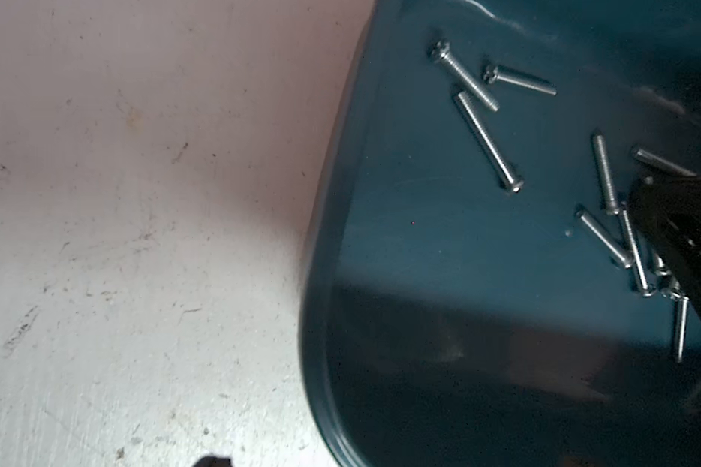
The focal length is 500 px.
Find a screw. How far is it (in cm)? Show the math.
Location: (512, 180)
Opposite edges: (455, 93), (518, 191)
Size in pixels = √((518 - 455)² + (191 - 93)²) = 117 px
True size ≈ 4.3 cm
Distance from the camera = focal length · true size / size in pixels = 500 · 4.3 / 117 = 18.4 cm
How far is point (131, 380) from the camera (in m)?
0.160
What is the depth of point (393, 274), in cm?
18.8
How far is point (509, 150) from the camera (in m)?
0.201
